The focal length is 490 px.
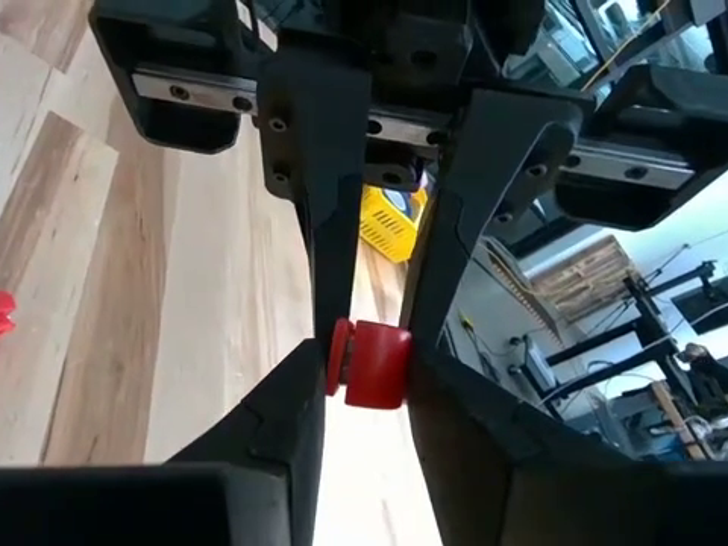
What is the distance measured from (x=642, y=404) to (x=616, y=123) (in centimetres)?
341.2

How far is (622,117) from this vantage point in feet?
0.46

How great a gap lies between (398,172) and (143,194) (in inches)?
7.69

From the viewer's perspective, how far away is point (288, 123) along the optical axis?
0.435ft

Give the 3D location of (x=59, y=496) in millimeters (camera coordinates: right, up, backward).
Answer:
(-22, -16, -34)

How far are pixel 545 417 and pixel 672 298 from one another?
3811mm

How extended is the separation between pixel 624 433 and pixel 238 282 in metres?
3.01

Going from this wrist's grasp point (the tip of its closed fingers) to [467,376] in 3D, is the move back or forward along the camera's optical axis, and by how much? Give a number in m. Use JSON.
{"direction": "back", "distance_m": 0.024}

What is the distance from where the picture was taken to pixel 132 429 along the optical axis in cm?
21.3

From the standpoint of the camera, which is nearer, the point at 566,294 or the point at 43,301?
the point at 43,301

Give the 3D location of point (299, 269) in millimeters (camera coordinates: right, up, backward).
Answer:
(-53, 3, -400)

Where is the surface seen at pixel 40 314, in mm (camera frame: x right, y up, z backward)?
(-142, -18, -205)

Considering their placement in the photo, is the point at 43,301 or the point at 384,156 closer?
the point at 384,156

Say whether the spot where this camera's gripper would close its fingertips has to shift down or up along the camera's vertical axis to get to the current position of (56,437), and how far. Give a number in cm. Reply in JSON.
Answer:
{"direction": "down", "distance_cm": 4.7}

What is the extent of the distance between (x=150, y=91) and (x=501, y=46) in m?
0.10

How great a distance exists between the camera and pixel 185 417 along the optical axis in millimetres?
240

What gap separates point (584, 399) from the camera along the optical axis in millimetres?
3512

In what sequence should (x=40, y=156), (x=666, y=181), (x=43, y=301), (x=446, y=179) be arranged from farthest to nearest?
(x=40, y=156) > (x=43, y=301) > (x=666, y=181) > (x=446, y=179)

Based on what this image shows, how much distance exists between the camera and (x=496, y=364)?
3.37m

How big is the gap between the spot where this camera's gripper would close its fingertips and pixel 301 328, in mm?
256

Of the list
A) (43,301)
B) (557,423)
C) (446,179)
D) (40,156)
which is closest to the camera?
(557,423)

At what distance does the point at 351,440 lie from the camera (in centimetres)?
33.7

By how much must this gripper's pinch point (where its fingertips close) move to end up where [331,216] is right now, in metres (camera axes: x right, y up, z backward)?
(-0.011, 0.033, -0.017)

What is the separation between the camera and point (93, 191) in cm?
26.4

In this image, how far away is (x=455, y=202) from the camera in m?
0.13

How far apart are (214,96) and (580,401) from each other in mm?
3830

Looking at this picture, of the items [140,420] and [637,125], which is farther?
[140,420]
